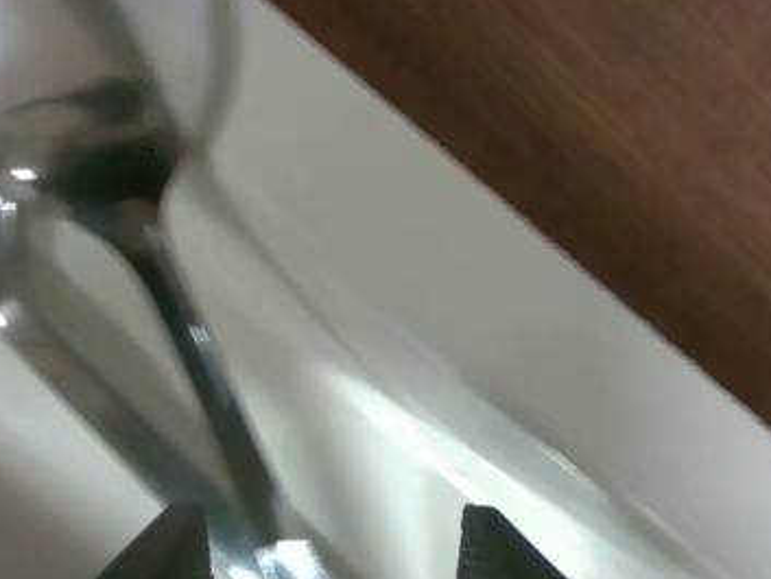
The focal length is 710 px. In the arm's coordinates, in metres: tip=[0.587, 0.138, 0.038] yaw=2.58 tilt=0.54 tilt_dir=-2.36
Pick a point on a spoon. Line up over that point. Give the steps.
Spoon: at (180, 333)
Spot straight below the gripper: (296, 480)
Gap right in the image ≈ -0.023 m
Gap up in the image ≈ 0.027 m
Image right, in the arm's axes = (cos(yaw), sin(yaw)) = (cos(2.58), sin(2.58)) = (-0.846, 0.533)
Image up, in the arm's axes = (-sin(yaw), cos(yaw)) = (-0.533, -0.846)
Move = gap right * image right + gap up * image up = -0.023 * (-0.846, 0.533) + 0.027 * (-0.533, -0.846) = (0.005, -0.035) m
Goal = tip + move = (0.587, 0.138) + (0.005, -0.035) = (0.592, 0.103) m
Distance to move = sqrt(0.005^2 + (-0.035)^2) = 0.035 m
Already lined up (within 0.02 m)? 0.035 >= 0.02, so no
